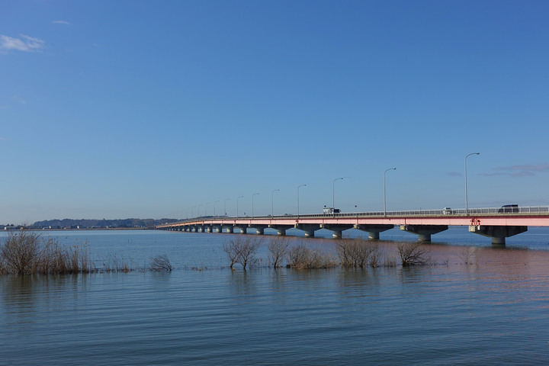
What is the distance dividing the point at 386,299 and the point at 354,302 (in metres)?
1.99

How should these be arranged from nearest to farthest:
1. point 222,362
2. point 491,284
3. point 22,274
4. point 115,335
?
point 222,362 → point 115,335 → point 491,284 → point 22,274

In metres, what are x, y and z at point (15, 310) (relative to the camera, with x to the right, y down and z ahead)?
(-13.47, 6.64, 24.97)

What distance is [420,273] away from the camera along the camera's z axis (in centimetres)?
3772

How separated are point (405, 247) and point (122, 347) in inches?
1337

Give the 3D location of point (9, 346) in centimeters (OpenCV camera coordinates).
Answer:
(-979, 604, 1773)

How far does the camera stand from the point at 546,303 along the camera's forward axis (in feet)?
78.1

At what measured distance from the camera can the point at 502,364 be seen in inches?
579

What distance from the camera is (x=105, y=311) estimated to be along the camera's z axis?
24172mm

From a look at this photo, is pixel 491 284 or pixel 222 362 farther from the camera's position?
pixel 491 284

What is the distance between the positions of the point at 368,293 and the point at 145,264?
3029cm

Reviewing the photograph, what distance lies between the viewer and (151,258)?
204 feet

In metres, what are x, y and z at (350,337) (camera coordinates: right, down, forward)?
(2.88, 5.86, 18.20)

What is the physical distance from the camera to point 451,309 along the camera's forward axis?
75.2 feet

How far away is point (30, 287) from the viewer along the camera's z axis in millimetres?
33000

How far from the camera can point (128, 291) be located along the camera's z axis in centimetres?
3102

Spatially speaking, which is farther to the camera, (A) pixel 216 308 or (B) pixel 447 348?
(A) pixel 216 308

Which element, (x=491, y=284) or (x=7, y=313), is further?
(x=491, y=284)

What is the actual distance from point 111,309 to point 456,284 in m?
21.3

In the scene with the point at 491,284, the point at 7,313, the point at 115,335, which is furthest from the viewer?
the point at 491,284

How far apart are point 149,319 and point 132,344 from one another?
4.36 meters

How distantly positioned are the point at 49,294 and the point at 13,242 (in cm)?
1191

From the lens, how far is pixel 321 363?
49.6 ft
